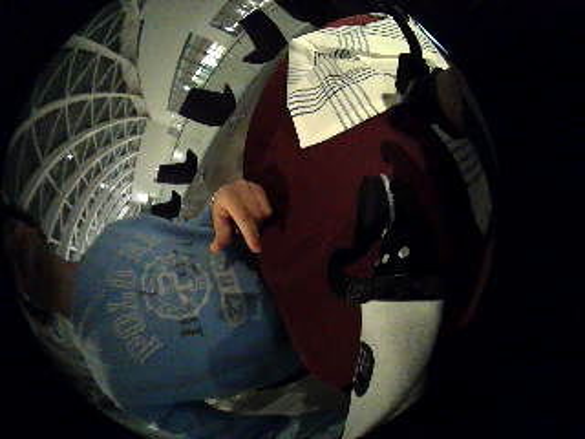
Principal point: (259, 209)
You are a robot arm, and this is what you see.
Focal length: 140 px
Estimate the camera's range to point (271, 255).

Approximately 19.8 cm.

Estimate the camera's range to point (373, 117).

Approximately 10.6 cm.

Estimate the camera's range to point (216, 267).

Approximately 22.2 cm.

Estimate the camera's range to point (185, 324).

Approximately 13.4 cm.

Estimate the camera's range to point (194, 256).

Approximately 22.6 cm.

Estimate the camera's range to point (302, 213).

Approximately 17.0 cm.

